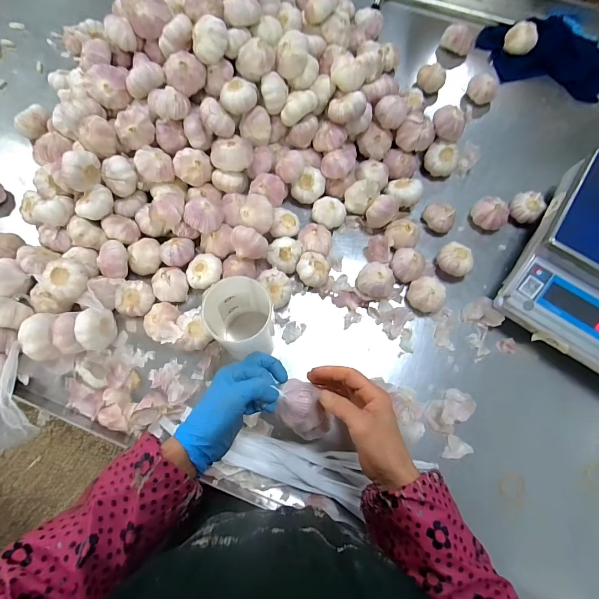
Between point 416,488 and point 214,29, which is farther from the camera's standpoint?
point 214,29

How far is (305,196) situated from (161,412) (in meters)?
0.421

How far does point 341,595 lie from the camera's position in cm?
20.5

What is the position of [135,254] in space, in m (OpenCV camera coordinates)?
(-0.263, -0.072, 0.534)

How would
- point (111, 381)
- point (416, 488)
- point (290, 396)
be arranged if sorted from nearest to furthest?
point (416, 488) → point (290, 396) → point (111, 381)

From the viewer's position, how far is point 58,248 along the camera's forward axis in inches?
21.72

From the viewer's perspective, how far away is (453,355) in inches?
21.02

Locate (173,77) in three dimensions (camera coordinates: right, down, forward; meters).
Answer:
(-0.200, -0.353, 0.531)

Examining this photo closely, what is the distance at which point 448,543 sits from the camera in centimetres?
32.2

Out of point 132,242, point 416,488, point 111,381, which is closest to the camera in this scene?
point 416,488

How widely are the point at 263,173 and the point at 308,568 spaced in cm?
52.4

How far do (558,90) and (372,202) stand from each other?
51.5cm

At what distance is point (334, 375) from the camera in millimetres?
408

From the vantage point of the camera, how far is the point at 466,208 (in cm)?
62.7

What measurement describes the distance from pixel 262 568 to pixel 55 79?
2.811 ft

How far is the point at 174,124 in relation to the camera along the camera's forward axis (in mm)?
553

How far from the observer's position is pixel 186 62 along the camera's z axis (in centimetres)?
52.9

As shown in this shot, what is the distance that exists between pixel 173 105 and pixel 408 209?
17.16 inches

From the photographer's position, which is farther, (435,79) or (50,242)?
(435,79)

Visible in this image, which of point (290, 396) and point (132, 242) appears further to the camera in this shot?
point (132, 242)

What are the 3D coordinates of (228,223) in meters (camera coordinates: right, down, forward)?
(-0.122, -0.129, 0.569)

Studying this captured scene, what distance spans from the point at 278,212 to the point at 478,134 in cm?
46.0

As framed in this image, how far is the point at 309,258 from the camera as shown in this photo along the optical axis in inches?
21.01
